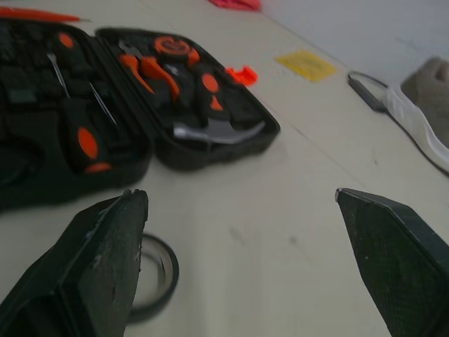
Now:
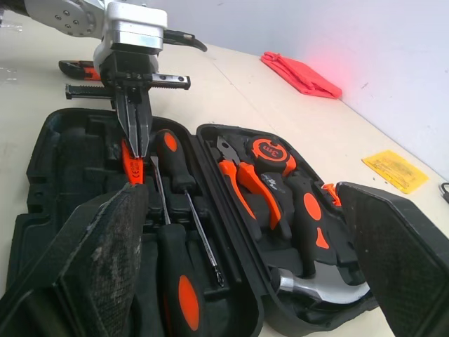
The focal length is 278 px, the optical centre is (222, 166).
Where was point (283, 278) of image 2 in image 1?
[176, 127]
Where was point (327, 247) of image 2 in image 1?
[221, 109]
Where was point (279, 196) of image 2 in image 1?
[180, 79]
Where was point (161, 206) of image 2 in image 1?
[60, 88]
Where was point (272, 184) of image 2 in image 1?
[173, 71]
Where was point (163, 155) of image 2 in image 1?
[60, 52]
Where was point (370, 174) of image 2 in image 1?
[281, 68]
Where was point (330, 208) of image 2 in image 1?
[230, 85]
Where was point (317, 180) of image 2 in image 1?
[219, 67]
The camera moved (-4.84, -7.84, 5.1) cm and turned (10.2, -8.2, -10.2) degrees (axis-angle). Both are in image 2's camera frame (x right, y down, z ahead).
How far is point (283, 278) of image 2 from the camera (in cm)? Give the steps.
Same point in image 1: (176, 127)
Lens distortion: small
Without the rotation = (176, 127) rotated by (-10.2, 8.2, 10.2) degrees = (219, 173)
Disparity in y = 173 - 278 = -105 px
Pixels from centre = 173 - 166 = 7 px
Depth = (focal length · move down - pixels from centre · move ahead) / disparity = (278 · (-7.84) - 7 · 5.1) / (-105) = (-2179.52 - 35.7) / (-105) = -2215.22 / (-105) = 21.1 cm
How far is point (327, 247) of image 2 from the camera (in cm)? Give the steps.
Same point in image 1: (221, 109)
Lens distortion: small
Without the rotation = (221, 109) rotated by (-10.2, 8.2, 10.2) degrees = (266, 163)
Disparity in y = 163 - 247 = -84 px
Pixels from centre = 163 - 166 = -3 px
Depth = (focal length · move down - pixels from centre · move ahead) / disparity = (278 · (-7.84) - (-3) · 5.1) / (-84) = (-2179.52 - (-15.3)) / (-84) = -2164.22 / (-84) = 25.8 cm
